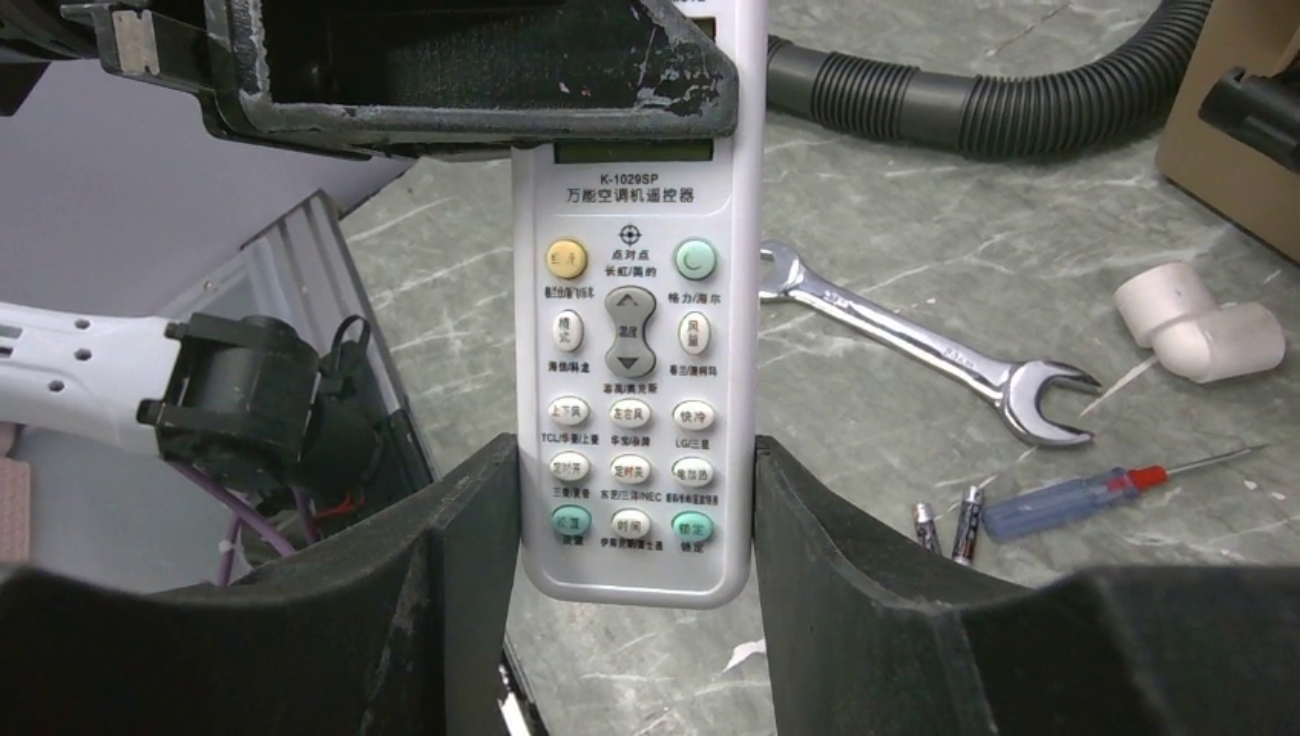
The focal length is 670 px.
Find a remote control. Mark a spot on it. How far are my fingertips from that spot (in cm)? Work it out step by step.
Where the fingertips would meet: pixel (636, 448), depth: about 14.9 cm
Remote control: pixel (638, 226), depth: about 12.7 cm
Forward = object depth - fingertip depth = 12.7 - 14.9 = -2.2 cm
Right of the fingertips: about 0.1 cm
Down from the fingertips: about -4.5 cm
Distance = sqrt(forward^2 + right^2 + down^2) = sqrt((-2.2)^2 + 0.1^2 + (-4.5)^2) = 5.0 cm
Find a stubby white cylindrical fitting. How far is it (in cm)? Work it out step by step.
Pixel: (1162, 298)
Edges: (1147, 271), (1175, 321)
Span in the image = sqrt((1175 - 1147)^2 + (321 - 271)^2) = 57 px
Physical span: about 2.8 cm
Depth = focal length * physical span / span in the image = 670 * 2.8 / 57 = 32.9 cm
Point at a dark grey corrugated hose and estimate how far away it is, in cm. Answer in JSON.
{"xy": [981, 115], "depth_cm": 40.1}
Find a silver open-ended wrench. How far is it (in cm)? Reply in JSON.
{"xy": [1014, 384], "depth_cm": 35.4}
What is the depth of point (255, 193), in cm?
60.2
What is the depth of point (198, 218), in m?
0.593
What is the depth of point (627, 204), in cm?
12.7
